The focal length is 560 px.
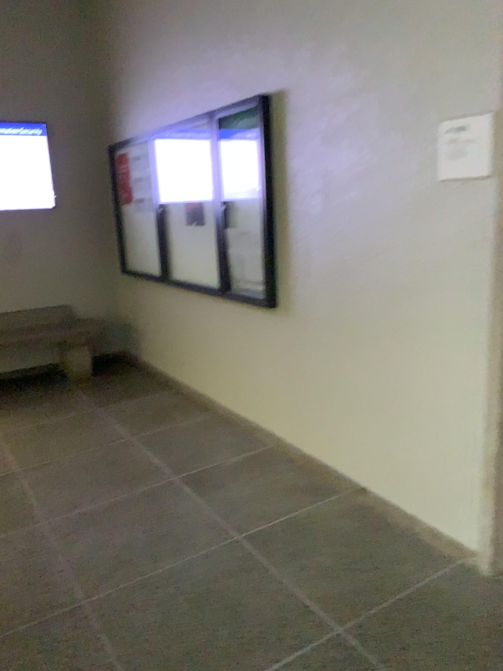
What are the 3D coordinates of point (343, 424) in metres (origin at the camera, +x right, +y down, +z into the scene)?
(0.47, 0.49, 2.82)

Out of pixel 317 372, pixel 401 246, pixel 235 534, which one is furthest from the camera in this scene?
pixel 317 372

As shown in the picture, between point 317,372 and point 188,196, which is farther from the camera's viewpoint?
point 188,196

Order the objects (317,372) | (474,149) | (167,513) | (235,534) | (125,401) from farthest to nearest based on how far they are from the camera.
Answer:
(125,401)
(317,372)
(167,513)
(235,534)
(474,149)

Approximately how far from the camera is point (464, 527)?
7.32 ft

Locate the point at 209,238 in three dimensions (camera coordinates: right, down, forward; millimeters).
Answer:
(-273, -599, 3723)

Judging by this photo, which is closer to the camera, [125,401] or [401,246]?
[401,246]

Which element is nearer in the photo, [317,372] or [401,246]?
[401,246]

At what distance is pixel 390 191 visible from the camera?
2.31 meters

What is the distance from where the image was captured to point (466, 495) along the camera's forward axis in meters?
2.20

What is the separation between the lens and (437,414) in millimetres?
2271

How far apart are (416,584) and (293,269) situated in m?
1.61

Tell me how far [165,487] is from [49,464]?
80 cm

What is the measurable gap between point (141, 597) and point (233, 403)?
1786 mm

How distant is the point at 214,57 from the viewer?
3320 millimetres

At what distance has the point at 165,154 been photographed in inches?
161

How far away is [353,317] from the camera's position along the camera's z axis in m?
2.62

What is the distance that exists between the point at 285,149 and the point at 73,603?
2.27 meters

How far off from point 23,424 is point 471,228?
3.21m

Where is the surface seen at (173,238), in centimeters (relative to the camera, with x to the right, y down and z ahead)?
(-59, -68, 422)

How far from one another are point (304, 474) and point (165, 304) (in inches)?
82.4

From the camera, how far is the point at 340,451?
113 inches

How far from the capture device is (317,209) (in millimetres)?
2732
